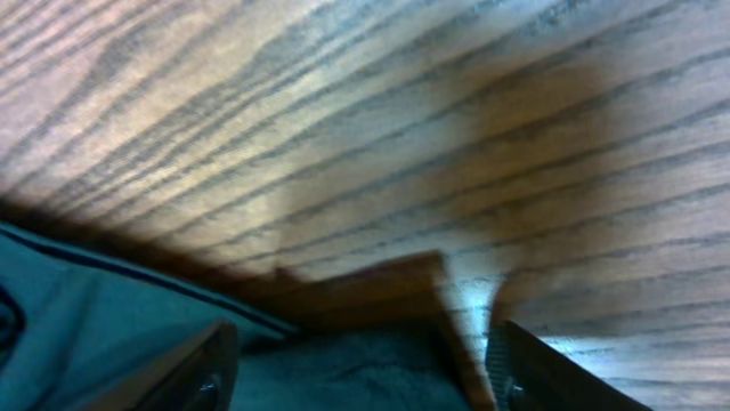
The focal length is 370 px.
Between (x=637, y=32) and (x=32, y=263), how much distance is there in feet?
0.667

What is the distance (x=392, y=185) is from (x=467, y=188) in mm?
19

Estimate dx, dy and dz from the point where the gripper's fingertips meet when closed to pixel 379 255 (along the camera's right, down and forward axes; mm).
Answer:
(5, -21, 9)

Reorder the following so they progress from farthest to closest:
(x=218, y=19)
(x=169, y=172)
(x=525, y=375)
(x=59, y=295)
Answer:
(x=59, y=295) → (x=169, y=172) → (x=218, y=19) → (x=525, y=375)

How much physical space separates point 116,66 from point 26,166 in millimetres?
64

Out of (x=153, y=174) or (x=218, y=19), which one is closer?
(x=218, y=19)

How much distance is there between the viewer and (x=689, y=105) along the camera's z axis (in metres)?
0.072

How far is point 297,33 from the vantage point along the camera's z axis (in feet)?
0.299

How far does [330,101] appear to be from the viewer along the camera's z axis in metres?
0.094

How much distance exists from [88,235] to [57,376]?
0.240 ft

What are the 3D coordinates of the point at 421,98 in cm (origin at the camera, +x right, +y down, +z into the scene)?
(1.4, -2.5, 8.7)

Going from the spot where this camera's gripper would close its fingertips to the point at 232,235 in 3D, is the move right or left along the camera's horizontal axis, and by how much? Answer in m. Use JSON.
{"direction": "left", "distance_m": 0.041}

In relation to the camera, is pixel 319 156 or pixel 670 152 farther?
pixel 319 156

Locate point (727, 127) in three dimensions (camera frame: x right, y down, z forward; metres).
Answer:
(0.071, -0.015, 0.072)

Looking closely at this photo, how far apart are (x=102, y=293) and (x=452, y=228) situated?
0.430 feet

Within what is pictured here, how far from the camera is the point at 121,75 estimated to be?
0.364 ft

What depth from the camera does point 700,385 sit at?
0.291ft

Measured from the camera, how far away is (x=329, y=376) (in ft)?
0.358

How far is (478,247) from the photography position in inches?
3.72

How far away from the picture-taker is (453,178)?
0.298 ft

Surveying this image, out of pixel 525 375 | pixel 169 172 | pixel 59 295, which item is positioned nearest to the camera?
pixel 525 375

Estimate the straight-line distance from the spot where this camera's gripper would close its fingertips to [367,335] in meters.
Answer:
0.015

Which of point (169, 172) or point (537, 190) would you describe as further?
point (169, 172)

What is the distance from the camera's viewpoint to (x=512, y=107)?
0.269ft

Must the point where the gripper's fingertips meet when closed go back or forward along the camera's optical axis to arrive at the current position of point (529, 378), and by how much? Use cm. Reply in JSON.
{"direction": "back", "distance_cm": 2.3}

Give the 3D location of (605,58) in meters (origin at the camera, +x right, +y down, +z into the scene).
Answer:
(0.049, -0.029, 0.074)

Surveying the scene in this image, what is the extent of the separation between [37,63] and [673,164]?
0.180m
